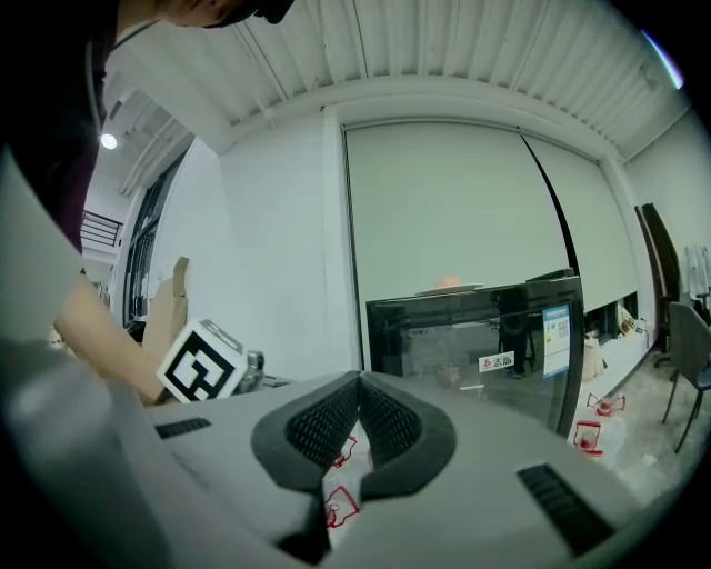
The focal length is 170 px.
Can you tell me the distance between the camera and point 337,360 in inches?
31.99

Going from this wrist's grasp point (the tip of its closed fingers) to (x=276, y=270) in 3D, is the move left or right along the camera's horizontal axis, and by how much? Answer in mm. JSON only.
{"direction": "left", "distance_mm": 492}

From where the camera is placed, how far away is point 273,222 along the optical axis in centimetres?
100.1

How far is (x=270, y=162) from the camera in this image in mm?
1080

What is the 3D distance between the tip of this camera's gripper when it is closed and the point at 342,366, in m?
0.794

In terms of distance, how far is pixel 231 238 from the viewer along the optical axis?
1067mm

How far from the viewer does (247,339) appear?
947 millimetres

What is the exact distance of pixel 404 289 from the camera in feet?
3.143

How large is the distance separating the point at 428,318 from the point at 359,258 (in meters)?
0.786

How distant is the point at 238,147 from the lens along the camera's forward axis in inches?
47.13

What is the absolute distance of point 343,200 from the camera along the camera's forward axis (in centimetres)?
97.5

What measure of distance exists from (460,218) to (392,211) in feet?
1.501

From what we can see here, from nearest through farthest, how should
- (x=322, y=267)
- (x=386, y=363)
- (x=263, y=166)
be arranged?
1. (x=386, y=363)
2. (x=322, y=267)
3. (x=263, y=166)

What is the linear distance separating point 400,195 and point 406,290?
0.645 meters

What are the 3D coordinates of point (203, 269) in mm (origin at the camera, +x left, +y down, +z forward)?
(1270, -127, 1093)

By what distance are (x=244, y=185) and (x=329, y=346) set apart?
140.4 cm

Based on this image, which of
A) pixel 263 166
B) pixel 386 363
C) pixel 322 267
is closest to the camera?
pixel 386 363

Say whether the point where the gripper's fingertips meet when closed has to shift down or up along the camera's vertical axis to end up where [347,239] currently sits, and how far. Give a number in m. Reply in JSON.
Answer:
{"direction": "up", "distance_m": 0.319}

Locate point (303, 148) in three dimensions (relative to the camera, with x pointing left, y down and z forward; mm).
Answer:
(411, -1037, 1035)

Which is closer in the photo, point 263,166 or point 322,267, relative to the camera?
point 322,267

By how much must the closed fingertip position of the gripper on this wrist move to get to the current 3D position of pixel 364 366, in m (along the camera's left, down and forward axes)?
(-0.049, 0.446, 0.862)

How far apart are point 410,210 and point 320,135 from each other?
91.7cm

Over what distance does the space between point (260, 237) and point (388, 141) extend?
4.025 ft

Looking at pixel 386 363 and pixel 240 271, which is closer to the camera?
pixel 386 363

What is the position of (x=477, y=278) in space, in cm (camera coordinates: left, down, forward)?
(-74.3, -4.1, 92.0)

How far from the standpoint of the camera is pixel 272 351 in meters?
0.891
